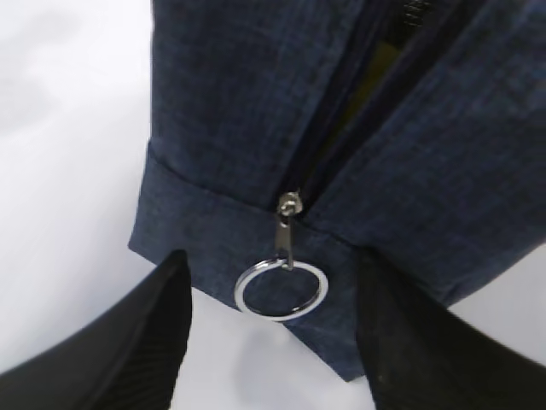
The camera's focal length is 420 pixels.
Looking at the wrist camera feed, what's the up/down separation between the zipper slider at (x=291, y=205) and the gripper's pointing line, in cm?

Up: 2.1 cm

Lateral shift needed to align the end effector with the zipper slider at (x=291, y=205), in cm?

Right: 0.6 cm

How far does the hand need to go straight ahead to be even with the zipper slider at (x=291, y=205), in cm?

About 0.5 cm

